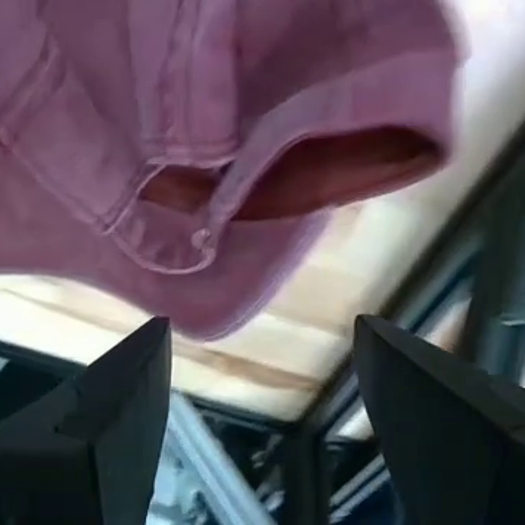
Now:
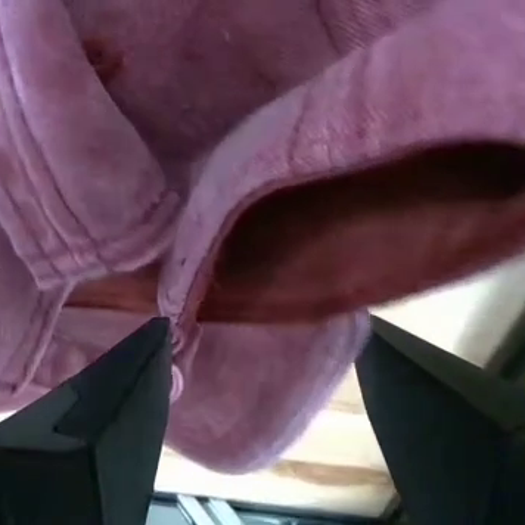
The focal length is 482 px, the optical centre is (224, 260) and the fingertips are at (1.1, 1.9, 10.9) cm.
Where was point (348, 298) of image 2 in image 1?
[324, 200]
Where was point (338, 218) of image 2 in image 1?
[328, 156]
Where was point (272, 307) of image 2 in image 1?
[279, 207]
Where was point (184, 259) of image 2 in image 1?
[242, 176]
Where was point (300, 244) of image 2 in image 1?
[304, 168]
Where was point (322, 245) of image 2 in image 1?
[316, 170]
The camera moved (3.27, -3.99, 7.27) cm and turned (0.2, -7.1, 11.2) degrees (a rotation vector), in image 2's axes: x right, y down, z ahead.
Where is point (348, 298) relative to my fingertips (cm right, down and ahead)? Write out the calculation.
In image 1: (324, 200)
Lens distortion: small
Corrected for the turn = (324, 200) rotated by (-0.2, 7.1, -11.2) degrees = (374, 175)
Disparity in y = 175 - 298 = -123 px
Pixels from centre = 175 - 260 = -85 px
Depth = (focal length · move down - pixels from centre · move ahead) / disparity = (482 · (-3.99) - (-85) · 7.27) / (-123) = (-1923.18 - (-617.95)) / (-123) = -1305.23 / (-123) = 10.6 cm
Right of the camera = (x - centre x) · depth / focal length = (348 - 224) · 10.6 / 482 = 2.7 cm
Down from the camera = (y - centre y) · depth / focal length = (298 - 260) · 10.6 / 482 = 0.8 cm
Offset = (right, down, depth) - fingertips = (2.7, 0.8, 10.6) - (1.1, 1.9, 10.9) = (1.6, -1.1, -0.3) cm
Between the fingers? maybe
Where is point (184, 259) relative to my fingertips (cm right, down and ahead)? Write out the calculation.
In image 1: (242, 176)
Lens distortion: small
Corrected for the turn = (242, 176) rotated by (-0.2, 7.1, -11.2) degrees = (285, 169)
Disparity in x = 285 - 184 = 101 px
Pixels from centre = 285 - 224 = 61 px
Depth = (focal length · move right - pixels from centre · move ahead) / disparity = (482 · 3.27 - 61 · 7.27) / 101 = (1576.14 - 443.47) / 101 = 1132.67 / 101 = 11.2 cm
Right of the camera = (x - centre x) · depth / focal length = (184 - 224) · 11.2 / 482 = -0.9 cm
Down from the camera = (y - centre y) · depth / focal length = (259 - 260) · 11.2 / 482 = 0.0 cm
Offset = (right, down, depth) - fingertips = (-0.9, 0.0, 11.2) - (1.1, 1.9, 10.9) = (-2.0, -1.9, 0.3) cm
Between the fingers? maybe
